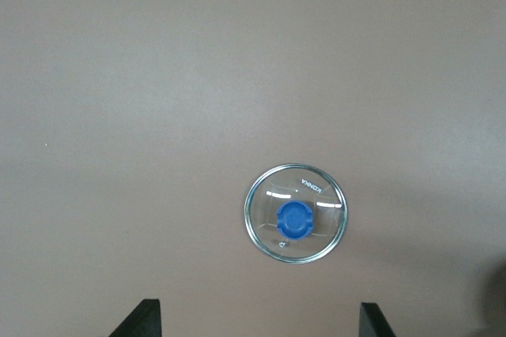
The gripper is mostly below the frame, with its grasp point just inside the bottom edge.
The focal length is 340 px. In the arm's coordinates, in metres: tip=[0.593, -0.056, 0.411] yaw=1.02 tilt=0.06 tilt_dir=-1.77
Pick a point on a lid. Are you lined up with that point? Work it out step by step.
Lid: pixel (297, 213)
Spot straight below the gripper: (288, 209)
Error right in the picture ≈ 0.014 m
Error up in the picture ≈ -0.007 m
Picture right, in the arm's axes = (cos(yaw), sin(yaw)) = (cos(1.02), sin(1.02)) = (0.523, 0.852)
Picture up, in the arm's axes = (-sin(yaw), cos(yaw)) = (-0.852, 0.523)
Move = error right · picture right + error up · picture up = 0.014 · (0.523, 0.852) + (-0.007) · (-0.852, 0.523) = (0.013, 0.008) m
New position = tip + move = (0.593, -0.056) + (0.013, 0.008) = (0.606, -0.048) m
Length of the move = √(0.013² + 0.008²) = 0.015 m
Lined up (within 0.02 m)? 0.015 < 0.02, so yes
